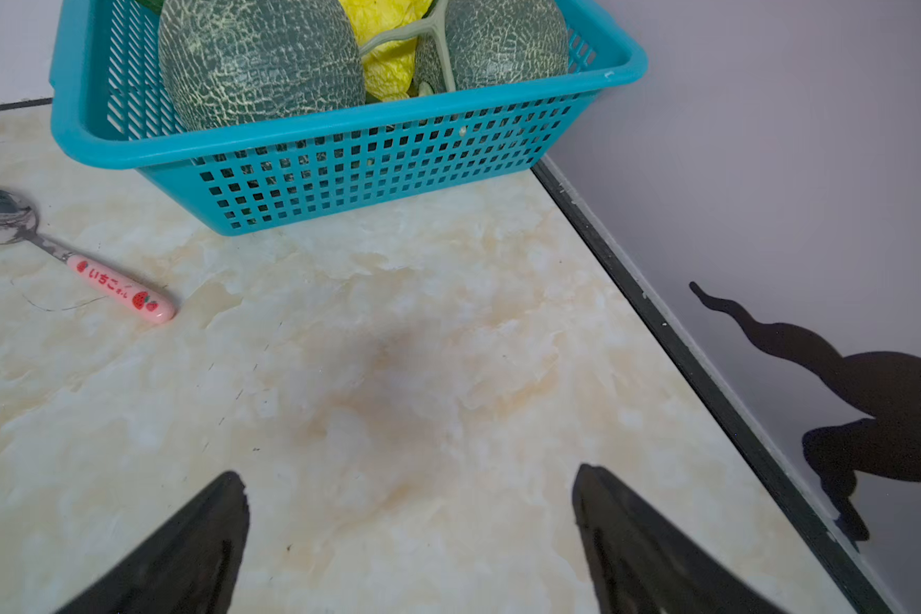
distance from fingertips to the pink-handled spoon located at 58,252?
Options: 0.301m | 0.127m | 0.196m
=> 0.301m
